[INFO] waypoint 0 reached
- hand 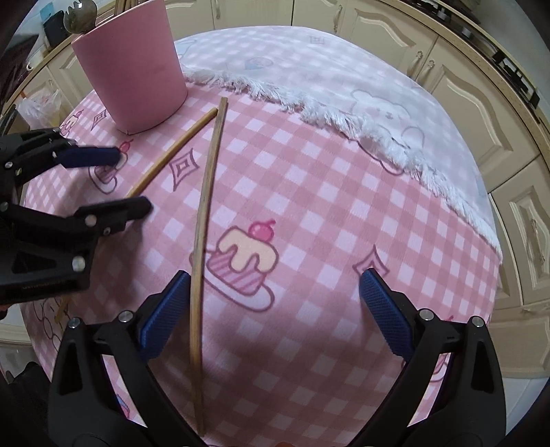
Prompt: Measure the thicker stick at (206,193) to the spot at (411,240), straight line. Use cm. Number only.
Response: 14

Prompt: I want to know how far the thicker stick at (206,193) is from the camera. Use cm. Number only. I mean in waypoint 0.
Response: 13

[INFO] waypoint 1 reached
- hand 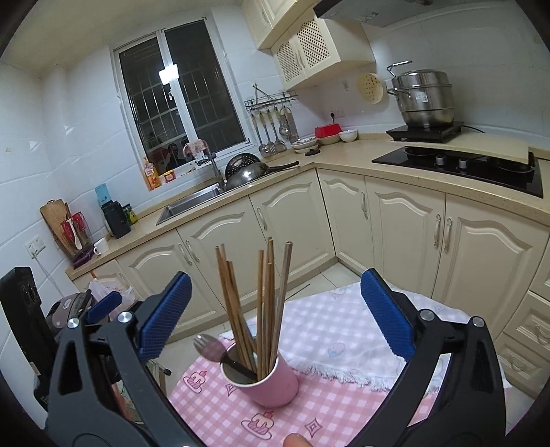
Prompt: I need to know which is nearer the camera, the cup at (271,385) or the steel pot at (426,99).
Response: cup

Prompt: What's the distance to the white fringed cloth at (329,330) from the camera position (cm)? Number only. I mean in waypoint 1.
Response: 33

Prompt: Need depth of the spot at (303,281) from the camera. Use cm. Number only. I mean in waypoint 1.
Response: 144

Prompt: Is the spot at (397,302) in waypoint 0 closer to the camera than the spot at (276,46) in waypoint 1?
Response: yes

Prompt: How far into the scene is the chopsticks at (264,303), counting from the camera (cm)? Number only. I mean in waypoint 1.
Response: 22

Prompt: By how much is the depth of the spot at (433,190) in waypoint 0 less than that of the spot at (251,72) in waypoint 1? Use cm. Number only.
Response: 133

